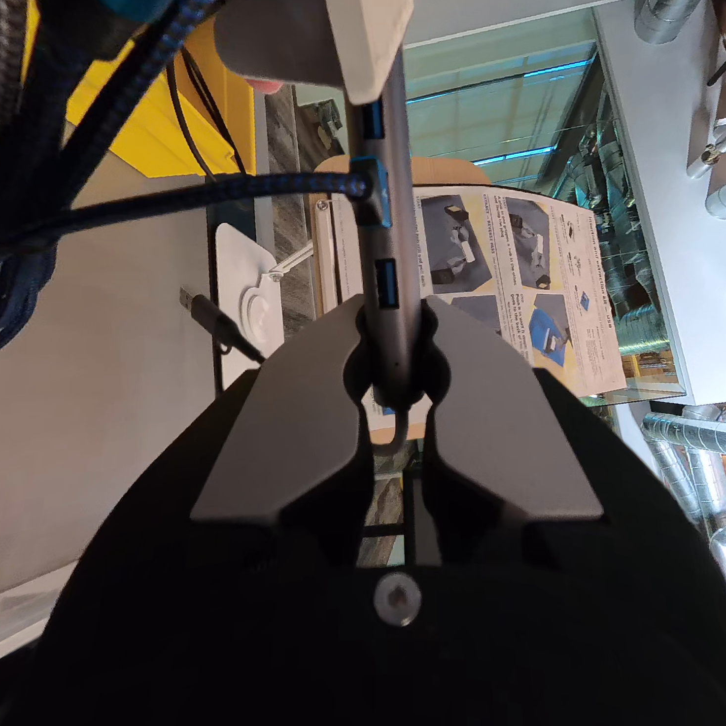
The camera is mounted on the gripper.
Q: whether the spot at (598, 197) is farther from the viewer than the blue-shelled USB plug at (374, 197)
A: yes
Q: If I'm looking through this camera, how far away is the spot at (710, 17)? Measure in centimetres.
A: around 230.2 centimetres
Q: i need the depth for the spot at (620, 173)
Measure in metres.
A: around 3.124 metres
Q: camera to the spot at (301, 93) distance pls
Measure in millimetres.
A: around 3214 millimetres
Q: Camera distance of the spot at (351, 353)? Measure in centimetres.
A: around 10.1 centimetres
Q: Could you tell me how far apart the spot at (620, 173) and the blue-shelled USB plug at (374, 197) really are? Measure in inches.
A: around 162.9 inches
